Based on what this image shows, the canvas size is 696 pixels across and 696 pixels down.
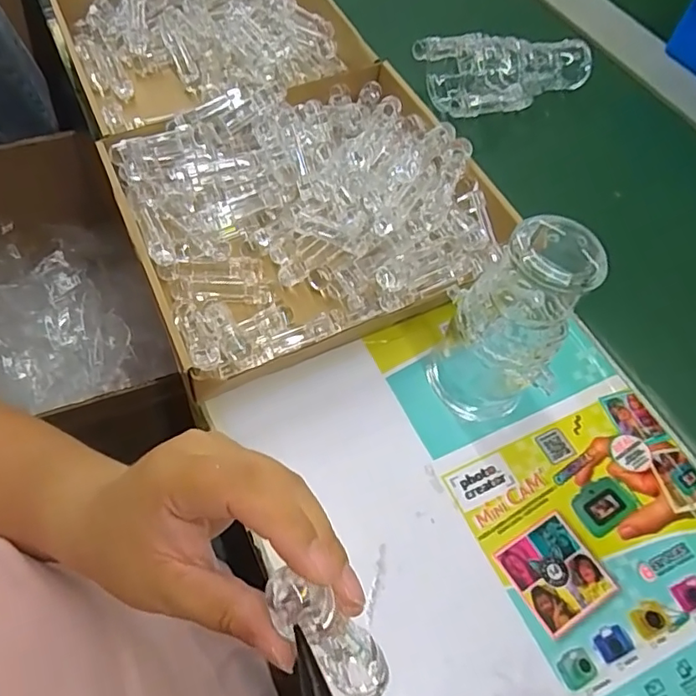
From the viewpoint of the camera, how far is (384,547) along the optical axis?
41.3 centimetres

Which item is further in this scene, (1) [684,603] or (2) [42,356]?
(2) [42,356]

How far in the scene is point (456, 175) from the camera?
515 mm

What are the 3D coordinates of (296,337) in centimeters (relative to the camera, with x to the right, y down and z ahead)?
(-4.4, -0.8, 45.2)

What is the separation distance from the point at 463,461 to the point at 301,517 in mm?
277

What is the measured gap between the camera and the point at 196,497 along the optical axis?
192 millimetres

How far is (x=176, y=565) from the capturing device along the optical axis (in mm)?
210

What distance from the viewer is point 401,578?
1.327 feet

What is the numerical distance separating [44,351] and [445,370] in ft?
1.927

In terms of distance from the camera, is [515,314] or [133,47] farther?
[133,47]

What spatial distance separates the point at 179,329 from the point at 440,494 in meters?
0.248

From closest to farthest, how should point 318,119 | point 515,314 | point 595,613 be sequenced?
point 515,314
point 595,613
point 318,119

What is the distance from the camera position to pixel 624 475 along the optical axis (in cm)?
45.6

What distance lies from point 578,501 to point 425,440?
0.117 m

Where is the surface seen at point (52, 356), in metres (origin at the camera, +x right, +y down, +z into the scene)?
(-0.416, 0.012, 0.740)

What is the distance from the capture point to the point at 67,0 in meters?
0.629

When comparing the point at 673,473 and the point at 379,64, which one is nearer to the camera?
the point at 673,473

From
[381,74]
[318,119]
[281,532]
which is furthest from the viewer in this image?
[381,74]

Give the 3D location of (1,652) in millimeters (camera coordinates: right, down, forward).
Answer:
(-149, 131, 228)

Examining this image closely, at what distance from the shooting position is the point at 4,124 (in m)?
0.840

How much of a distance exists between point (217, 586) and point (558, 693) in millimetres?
286

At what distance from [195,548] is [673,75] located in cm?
78.5

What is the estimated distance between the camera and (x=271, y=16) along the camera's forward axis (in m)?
0.638
